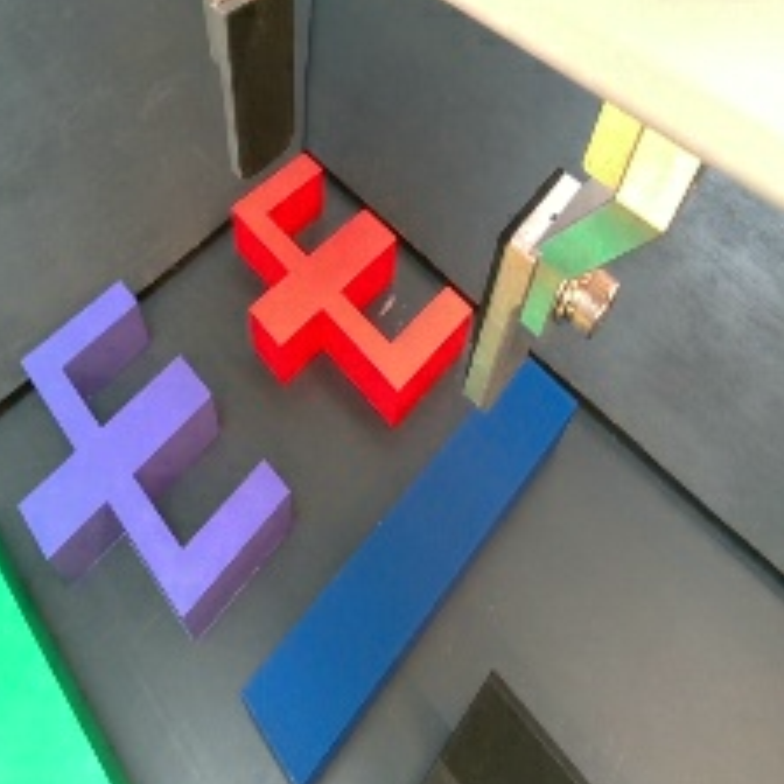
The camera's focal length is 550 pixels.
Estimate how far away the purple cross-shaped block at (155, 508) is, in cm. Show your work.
Physical size ≈ 15.7 cm
Edges: (32, 356), (230, 600)
Apparent size = sqrt((230 - 32)^2 + (600 - 356)^2) = 314 px
Depth = focal length * physical size / apparent size = 550 * 15.7 / 314 = 27.5 cm
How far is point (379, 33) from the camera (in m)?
0.40
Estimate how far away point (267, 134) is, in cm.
16.3
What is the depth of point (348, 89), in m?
0.42
